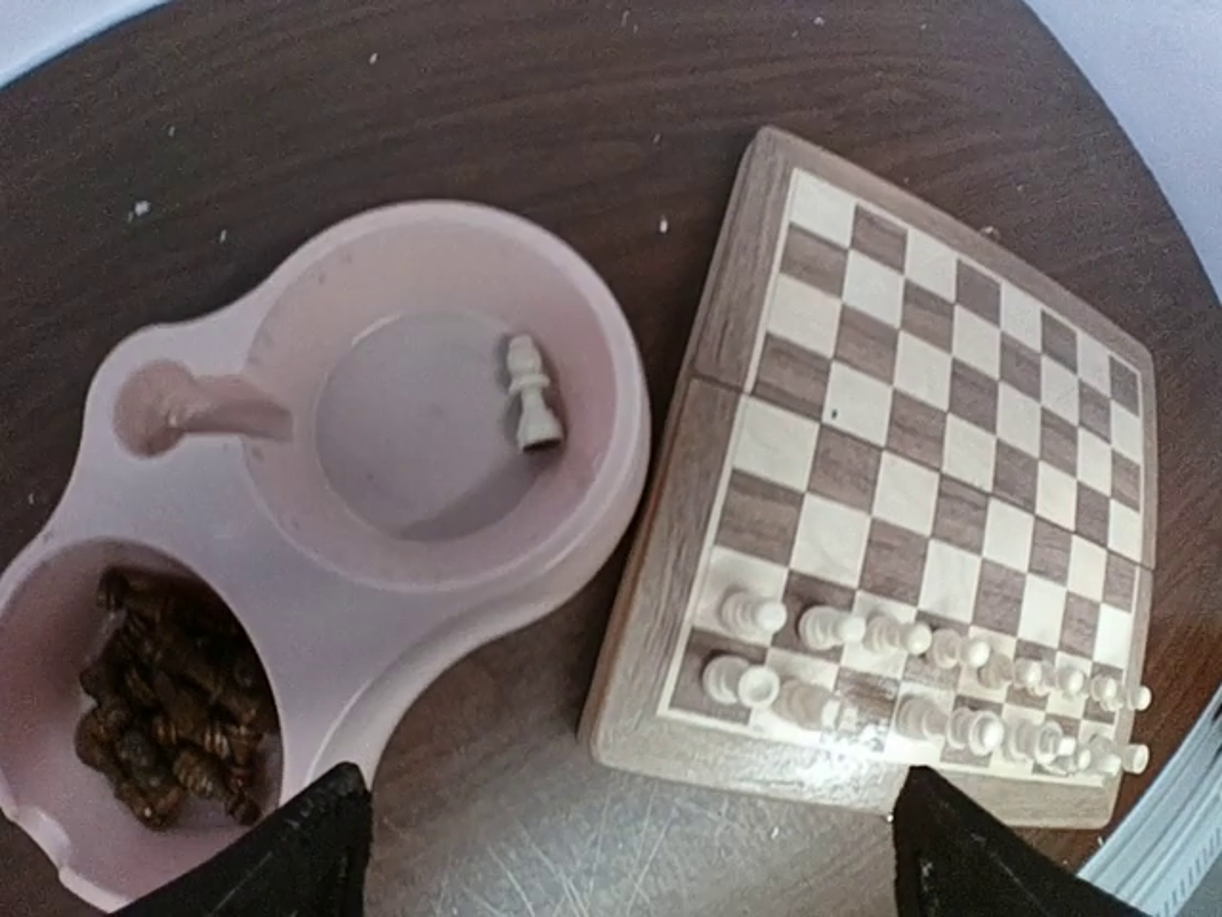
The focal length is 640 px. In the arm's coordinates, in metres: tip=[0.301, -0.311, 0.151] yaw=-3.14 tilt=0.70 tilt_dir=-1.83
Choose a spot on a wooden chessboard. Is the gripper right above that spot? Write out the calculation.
Wooden chessboard: at (909, 430)
Spot straight below the gripper: (553, 711)
Error right in the image ~ 0.142 m
Error up in the image ~ 0.110 m
Image right, in the arm's axes = (cos(yaw), sin(yaw)) = (cos(-3.14), sin(-3.14)) = (-1.000, -0.002)
Image up, in the arm's axes = (-sin(yaw), cos(yaw)) = (0.002, -1.000)
Move = error right * image right + error up * image up = 0.142 * (-1.000, -0.002) + 0.110 * (0.002, -1.000) = (-0.142, -0.110) m
New position = tip + move = (0.301, -0.311) + (-0.142, -0.110) = (0.159, -0.421) m
Length of the move = sqrt((-0.142)**2 + (-0.110)**2) = 0.180 m
Lined up (within 0.02 m)? 0.180 >= 0.02, so no
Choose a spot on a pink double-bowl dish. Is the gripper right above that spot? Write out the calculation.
Pink double-bowl dish: at (302, 447)
Spot straight below the gripper: (553, 711)
Error right in the image ~ -0.097 m
Error up in the image ~ 0.090 m
Image right, in the arm's axes = (cos(yaw), sin(yaw)) = (cos(-3.14), sin(-3.14)) = (-1.000, -0.002)
Image up, in the arm's axes = (-sin(yaw), cos(yaw)) = (0.002, -1.000)
Move = error right * image right + error up * image up = -0.097 * (-1.000, -0.002) + 0.090 * (0.002, -1.000) = (0.097, -0.090) m
New position = tip + move = (0.301, -0.311) + (0.097, -0.090) = (0.398, -0.401) m
Length of the move = sqrt(0.097**2 + (-0.090)**2) = 0.132 m
Lined up (within 0.02 m)? 0.132 >= 0.02, so no
